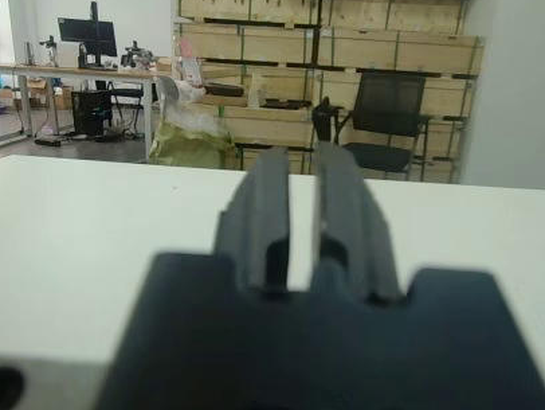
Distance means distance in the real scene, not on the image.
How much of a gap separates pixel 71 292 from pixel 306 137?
2413 mm

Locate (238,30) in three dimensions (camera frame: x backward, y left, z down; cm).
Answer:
(-255.5, 22.3, -113.8)

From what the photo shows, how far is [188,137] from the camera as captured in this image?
86.34 inches

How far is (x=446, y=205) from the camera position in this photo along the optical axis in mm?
533

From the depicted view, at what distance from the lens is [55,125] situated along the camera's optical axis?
350.8 centimetres

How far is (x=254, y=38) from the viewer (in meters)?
2.550

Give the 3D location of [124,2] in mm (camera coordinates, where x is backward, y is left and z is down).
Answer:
(-3740, 1389, -1905)

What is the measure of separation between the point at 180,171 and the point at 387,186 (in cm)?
33.2

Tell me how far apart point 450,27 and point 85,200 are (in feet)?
8.319

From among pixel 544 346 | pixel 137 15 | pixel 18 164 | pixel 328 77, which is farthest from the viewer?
pixel 137 15

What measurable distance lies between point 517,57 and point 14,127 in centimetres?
396.8

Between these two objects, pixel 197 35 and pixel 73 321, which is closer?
pixel 73 321

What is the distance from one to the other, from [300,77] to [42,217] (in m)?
2.314

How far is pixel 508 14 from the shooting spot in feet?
6.718

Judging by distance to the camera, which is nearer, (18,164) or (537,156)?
(18,164)

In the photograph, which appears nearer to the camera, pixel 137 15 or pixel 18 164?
pixel 18 164

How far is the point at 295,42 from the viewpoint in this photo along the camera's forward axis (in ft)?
8.248

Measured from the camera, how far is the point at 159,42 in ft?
12.396

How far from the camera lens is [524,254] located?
0.393m

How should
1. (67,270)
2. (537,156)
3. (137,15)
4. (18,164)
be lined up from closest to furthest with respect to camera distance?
(67,270) < (18,164) < (537,156) < (137,15)

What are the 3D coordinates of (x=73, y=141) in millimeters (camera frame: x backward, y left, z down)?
(-3429, 1667, -533)

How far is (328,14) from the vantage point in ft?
8.071

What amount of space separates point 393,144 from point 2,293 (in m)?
2.378
